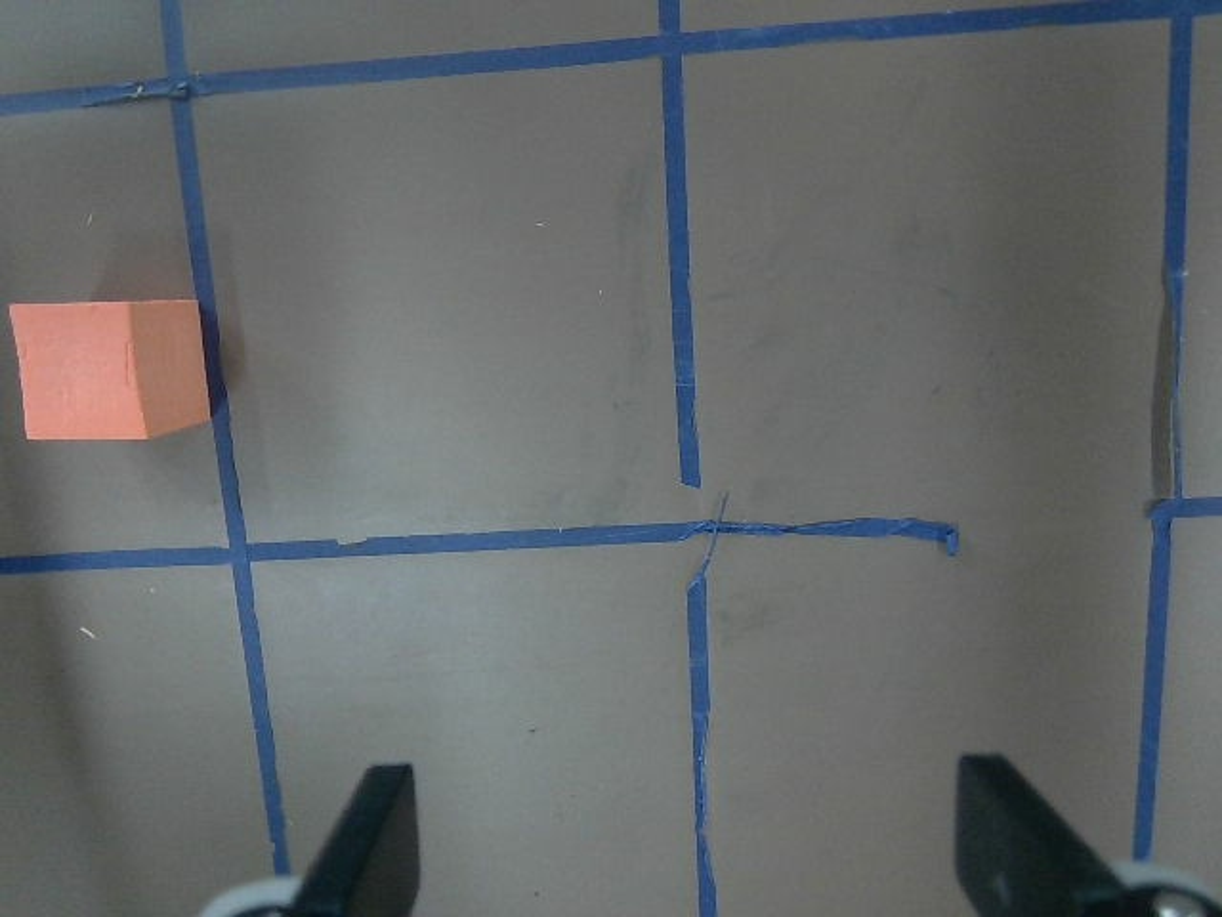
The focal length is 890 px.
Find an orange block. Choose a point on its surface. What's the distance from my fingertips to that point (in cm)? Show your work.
Where the fingertips would meet: at (680, 780), depth ≈ 16.0 cm
Orange block: at (111, 371), depth ≈ 40.0 cm
Ahead = object depth − fingertip depth = 40.0 − 16.0 = 24.0 cm
Right of the fingertips ≈ -23.9 cm
Down from the fingertips ≈ -9.8 cm
Distance = √(ahead² + right² + down²) = √(24.0² + (-23.9)² + (-9.8)²) = 35.3 cm
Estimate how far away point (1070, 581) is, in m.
0.455
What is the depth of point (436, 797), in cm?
49.8
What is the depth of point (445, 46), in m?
0.422
